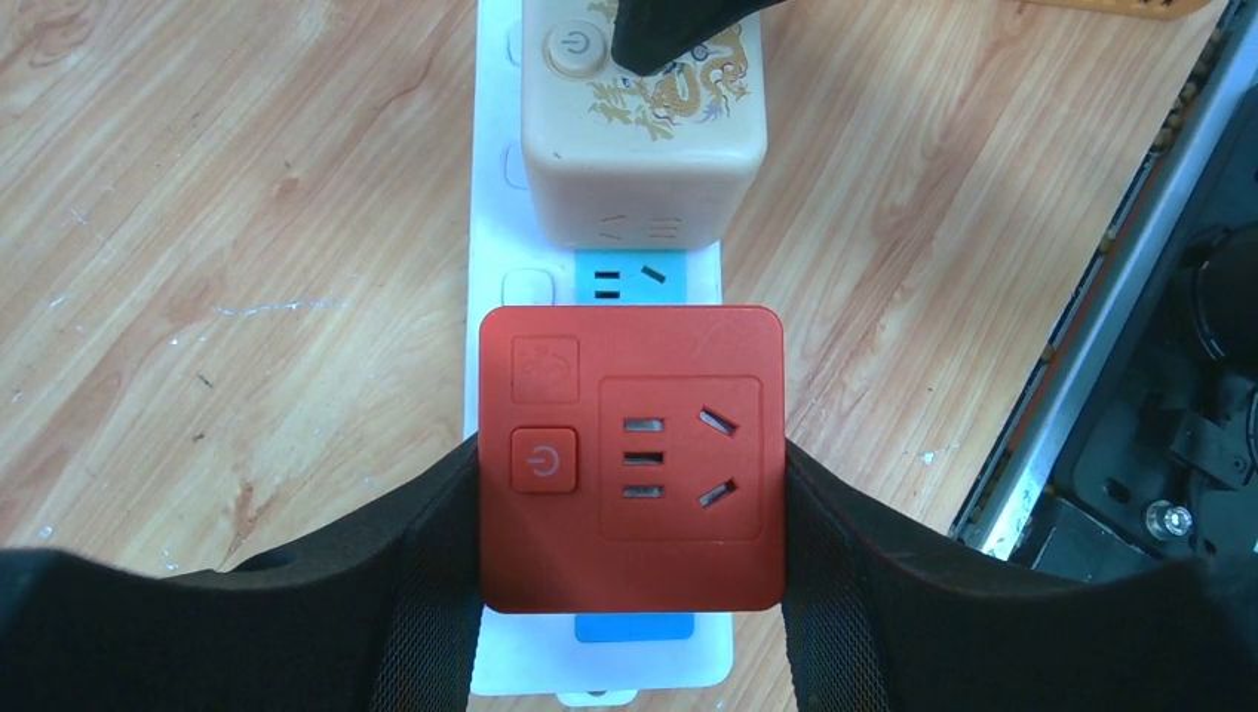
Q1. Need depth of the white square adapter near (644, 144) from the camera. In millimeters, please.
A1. 141

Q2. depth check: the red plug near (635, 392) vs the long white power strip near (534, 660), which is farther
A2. long white power strip

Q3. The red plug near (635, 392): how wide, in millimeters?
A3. 58

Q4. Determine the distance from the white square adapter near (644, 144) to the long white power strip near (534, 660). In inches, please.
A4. 5.4

